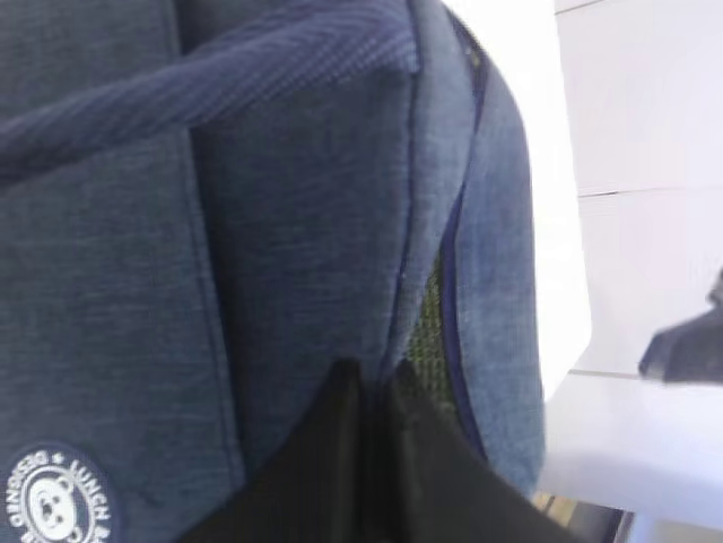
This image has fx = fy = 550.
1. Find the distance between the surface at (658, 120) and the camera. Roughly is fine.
About 72 cm.
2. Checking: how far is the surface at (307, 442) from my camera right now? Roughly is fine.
About 8 cm.
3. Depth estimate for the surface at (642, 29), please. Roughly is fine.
About 69 cm.
